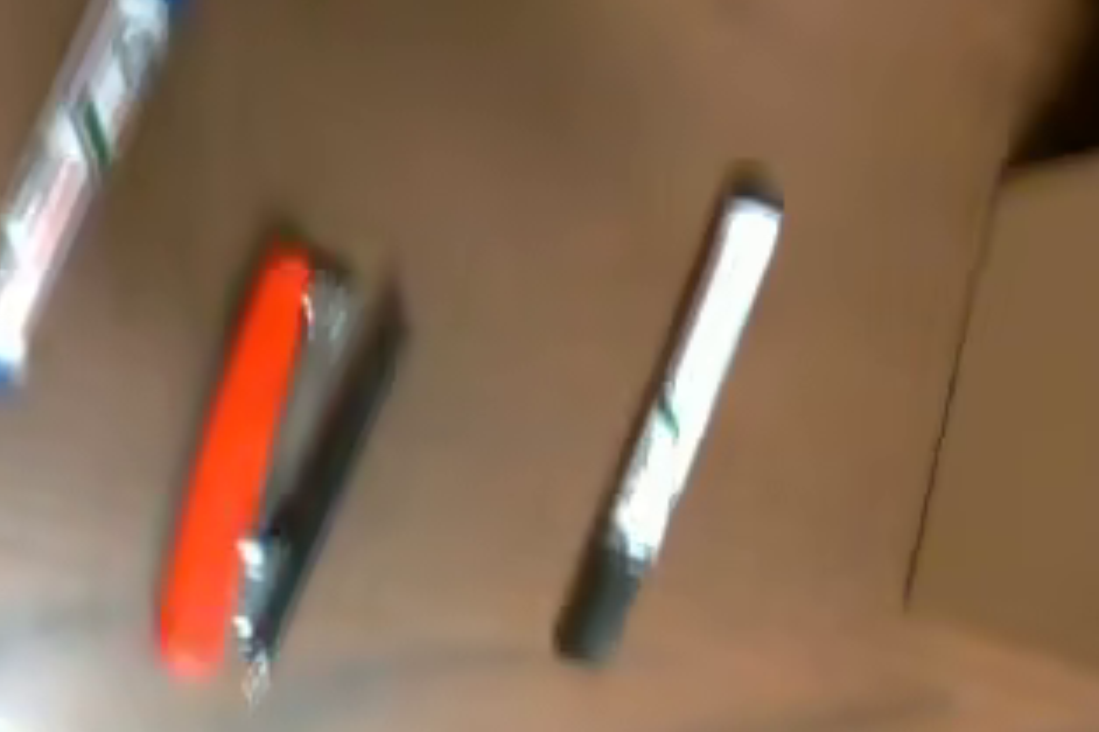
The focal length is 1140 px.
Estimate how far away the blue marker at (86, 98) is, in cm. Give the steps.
True size ≈ 1.9 cm
Endpoints: (55, 84), (135, 120)
Apparent size = √((135 − 55)² + (120 − 84)²) = 88 px
Depth = focal length × true size ÷ apparent size = 1140 × 1.9 ÷ 88 = 24.6 cm
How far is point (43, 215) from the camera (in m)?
0.26
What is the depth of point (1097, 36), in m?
0.34
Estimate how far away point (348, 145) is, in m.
0.29
